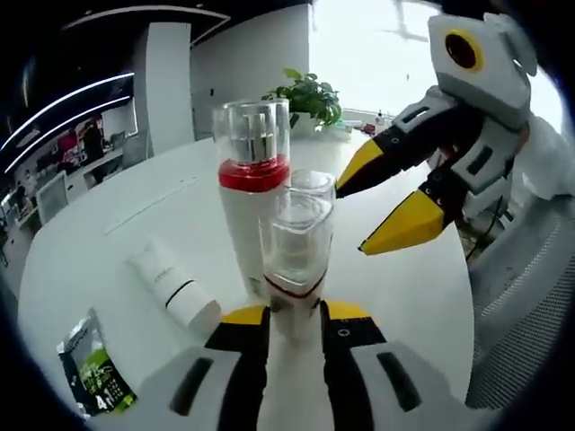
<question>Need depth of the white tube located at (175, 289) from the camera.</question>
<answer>Roughly 13.9 centimeters.</answer>
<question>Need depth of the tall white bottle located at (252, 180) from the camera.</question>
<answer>Roughly 9.6 centimeters.</answer>
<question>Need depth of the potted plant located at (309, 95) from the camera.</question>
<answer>Roughly 71.6 centimeters.</answer>
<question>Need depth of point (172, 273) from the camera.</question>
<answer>Roughly 15.6 centimeters.</answer>
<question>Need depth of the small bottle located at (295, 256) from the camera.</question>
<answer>Roughly 7.8 centimeters.</answer>
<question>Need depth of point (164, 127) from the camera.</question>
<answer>Roughly 197.8 centimeters.</answer>
